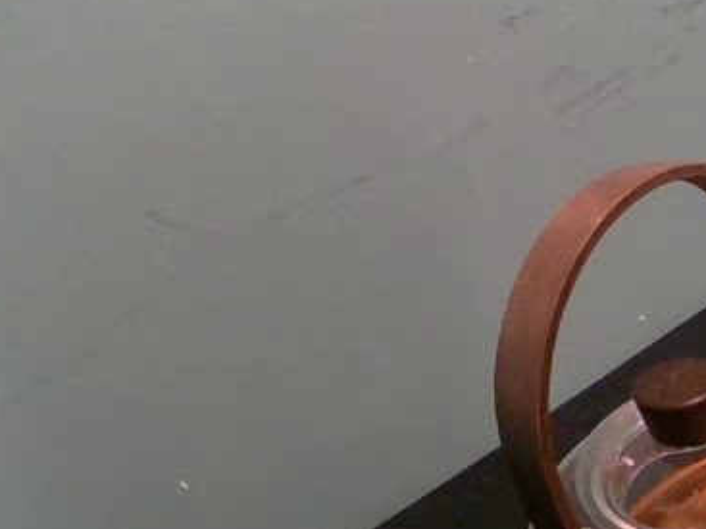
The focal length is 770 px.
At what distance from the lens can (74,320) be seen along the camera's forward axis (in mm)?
398

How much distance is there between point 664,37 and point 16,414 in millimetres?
414

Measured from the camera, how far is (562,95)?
0.426 metres

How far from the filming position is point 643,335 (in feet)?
1.575

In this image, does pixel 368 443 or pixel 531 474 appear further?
pixel 368 443

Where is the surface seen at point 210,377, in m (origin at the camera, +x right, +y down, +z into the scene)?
(-0.076, 0.060, 0.422)

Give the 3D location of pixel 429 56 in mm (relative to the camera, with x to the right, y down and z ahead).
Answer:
(42, -112, 402)

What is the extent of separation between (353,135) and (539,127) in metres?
0.110

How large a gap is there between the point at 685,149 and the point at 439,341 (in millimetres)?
194

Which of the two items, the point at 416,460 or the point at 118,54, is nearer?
the point at 118,54

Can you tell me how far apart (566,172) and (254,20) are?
0.197 m

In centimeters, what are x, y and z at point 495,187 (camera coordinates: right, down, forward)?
(8.1, -4.4, 42.9)

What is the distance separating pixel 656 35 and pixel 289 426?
0.311m

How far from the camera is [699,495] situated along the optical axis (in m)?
0.214

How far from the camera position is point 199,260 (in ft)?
1.322

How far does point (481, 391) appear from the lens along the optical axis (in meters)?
0.460

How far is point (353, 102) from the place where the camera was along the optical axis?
0.399 metres

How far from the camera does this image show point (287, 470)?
1.467 feet

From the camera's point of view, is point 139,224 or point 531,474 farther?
point 139,224

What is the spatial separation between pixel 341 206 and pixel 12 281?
16.8 centimetres

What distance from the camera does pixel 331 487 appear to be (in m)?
0.456

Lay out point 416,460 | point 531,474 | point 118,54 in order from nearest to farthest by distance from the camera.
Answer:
1. point 531,474
2. point 118,54
3. point 416,460

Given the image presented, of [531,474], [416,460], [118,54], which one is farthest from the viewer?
[416,460]
